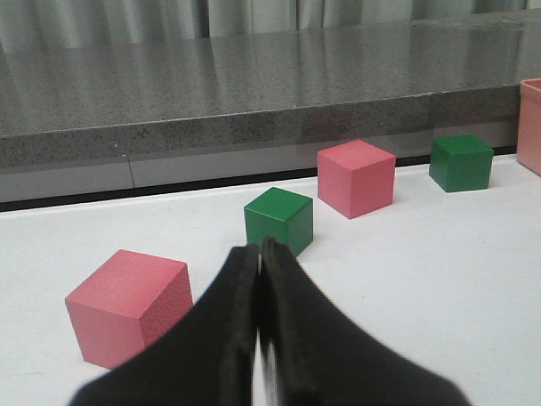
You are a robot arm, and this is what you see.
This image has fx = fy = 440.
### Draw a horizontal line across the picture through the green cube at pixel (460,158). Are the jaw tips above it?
No.

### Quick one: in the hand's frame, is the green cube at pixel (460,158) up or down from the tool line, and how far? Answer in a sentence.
Move 8 cm down.

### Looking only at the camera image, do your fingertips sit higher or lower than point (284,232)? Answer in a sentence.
The fingertips are lower in the camera image.

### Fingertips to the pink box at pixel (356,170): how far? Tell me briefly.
Around 34 cm, I'd say.

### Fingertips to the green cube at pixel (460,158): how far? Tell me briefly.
Around 43 cm, I'd say.

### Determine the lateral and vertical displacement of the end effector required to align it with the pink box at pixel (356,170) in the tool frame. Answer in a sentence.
Move 10 cm right and 8 cm down.

